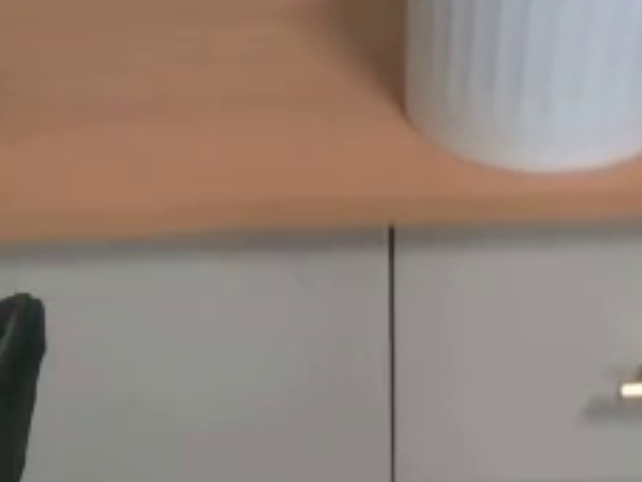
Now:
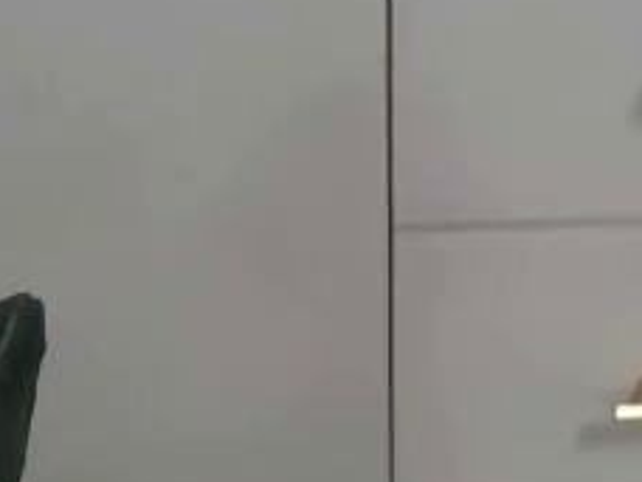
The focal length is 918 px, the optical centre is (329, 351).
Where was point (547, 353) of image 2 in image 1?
out of view
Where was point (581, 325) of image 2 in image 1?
out of view
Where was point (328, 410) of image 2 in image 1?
out of view
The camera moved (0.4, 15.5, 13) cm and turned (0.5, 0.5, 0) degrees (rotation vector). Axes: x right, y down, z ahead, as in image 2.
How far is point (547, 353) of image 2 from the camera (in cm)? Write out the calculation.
In image 1: out of view, so can't triangulate
Depth by eye ≈ 51.3 cm
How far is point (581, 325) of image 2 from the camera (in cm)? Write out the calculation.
In image 1: out of view, so can't triangulate
Depth by eye ≈ 49.9 cm
